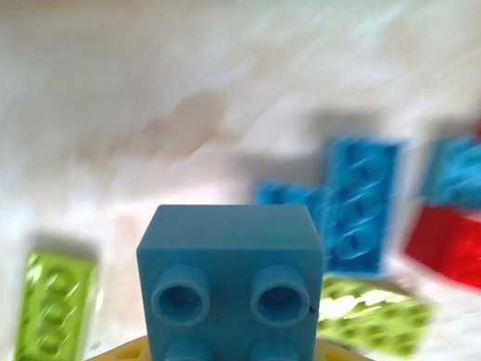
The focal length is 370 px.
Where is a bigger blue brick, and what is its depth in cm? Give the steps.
Position in the image: (232, 273)
Opposite edges: (147, 325), (315, 325)
Span in pixels = 315 − 147 = 168 px
Actual span ≈ 3.1 cm
Depth = focal length × actual span ÷ span in pixels = 370 × 3.1 ÷ 168 = 6.8 cm
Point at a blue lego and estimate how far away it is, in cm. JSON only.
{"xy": [468, 166], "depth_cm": 16.8}
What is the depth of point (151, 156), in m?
0.18
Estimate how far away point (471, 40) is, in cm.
17.5
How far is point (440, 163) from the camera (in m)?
0.17
